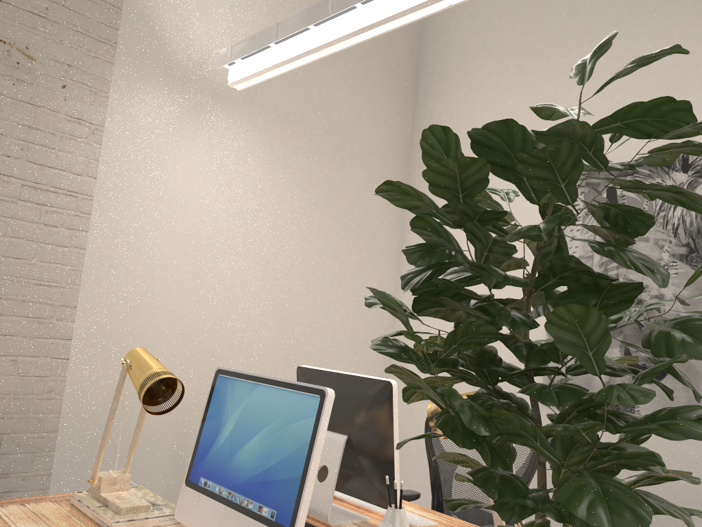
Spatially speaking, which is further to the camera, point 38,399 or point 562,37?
point 562,37

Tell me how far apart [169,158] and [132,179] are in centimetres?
21

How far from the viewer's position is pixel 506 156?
0.79 metres

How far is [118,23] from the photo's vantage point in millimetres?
2668

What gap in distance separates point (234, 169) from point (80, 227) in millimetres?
830

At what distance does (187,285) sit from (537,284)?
2341 millimetres

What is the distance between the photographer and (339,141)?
3.58m

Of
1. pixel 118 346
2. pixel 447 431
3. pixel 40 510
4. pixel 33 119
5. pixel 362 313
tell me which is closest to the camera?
pixel 447 431

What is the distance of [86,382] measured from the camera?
256 cm

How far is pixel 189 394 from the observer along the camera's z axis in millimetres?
2897

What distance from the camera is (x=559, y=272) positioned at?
75cm

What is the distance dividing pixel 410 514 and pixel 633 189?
1.70 meters

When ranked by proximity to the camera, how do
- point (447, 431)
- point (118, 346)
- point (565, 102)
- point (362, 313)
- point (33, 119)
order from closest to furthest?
point (447, 431) → point (33, 119) → point (118, 346) → point (565, 102) → point (362, 313)

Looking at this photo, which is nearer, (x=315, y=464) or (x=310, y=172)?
(x=315, y=464)

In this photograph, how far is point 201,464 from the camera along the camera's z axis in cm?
163

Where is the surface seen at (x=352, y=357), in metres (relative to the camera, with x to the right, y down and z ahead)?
(0.01, 0.51, 3.65)

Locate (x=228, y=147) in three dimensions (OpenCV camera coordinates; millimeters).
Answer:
(-615, -631, 3055)

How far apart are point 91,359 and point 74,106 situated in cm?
106

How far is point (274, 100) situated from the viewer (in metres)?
3.26

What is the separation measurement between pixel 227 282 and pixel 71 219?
80 cm

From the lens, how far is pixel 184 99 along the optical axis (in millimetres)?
2889

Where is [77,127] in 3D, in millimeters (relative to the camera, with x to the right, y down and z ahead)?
(-1146, -606, 2544)
